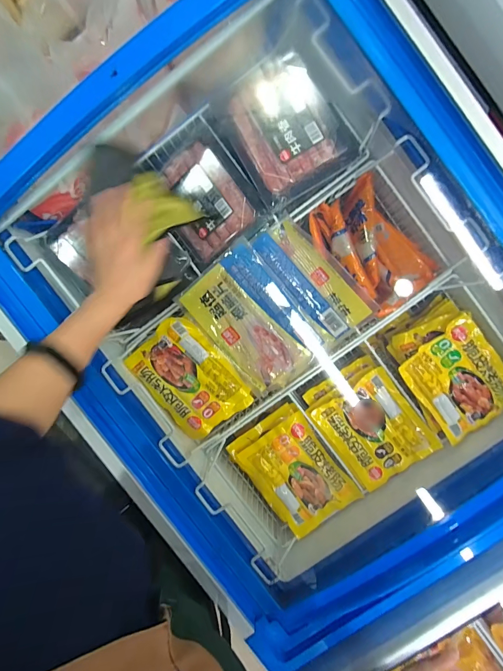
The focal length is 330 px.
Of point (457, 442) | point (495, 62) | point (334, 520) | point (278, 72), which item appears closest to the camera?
point (495, 62)

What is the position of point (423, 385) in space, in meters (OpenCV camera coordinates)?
(0.333, 0.096, 0.629)

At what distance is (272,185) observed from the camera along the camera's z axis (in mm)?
616

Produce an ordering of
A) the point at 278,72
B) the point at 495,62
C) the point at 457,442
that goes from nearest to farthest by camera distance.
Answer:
the point at 495,62
the point at 278,72
the point at 457,442

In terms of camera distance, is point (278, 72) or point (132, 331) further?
point (132, 331)

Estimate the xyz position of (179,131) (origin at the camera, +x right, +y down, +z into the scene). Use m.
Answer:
(-0.145, -0.413, 0.658)

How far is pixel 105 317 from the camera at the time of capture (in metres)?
0.469

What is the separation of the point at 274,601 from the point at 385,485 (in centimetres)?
31.5

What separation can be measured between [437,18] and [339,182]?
0.258 metres

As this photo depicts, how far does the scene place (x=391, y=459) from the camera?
26.65 inches

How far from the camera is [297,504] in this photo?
0.693 metres

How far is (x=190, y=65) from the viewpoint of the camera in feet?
1.775

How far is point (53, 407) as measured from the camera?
404 millimetres

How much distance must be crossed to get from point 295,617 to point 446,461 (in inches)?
16.26

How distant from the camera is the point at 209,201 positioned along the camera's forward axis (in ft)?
2.120

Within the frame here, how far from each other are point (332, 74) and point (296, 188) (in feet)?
0.603

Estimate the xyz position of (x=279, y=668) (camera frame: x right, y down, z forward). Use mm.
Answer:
(46, 560, 547)

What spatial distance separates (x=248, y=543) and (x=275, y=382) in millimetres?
305

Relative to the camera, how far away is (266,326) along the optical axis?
2.097ft

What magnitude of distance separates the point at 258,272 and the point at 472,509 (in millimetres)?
532

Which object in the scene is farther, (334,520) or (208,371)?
(334,520)

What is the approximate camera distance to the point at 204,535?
0.586 meters

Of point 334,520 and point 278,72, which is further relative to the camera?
point 334,520
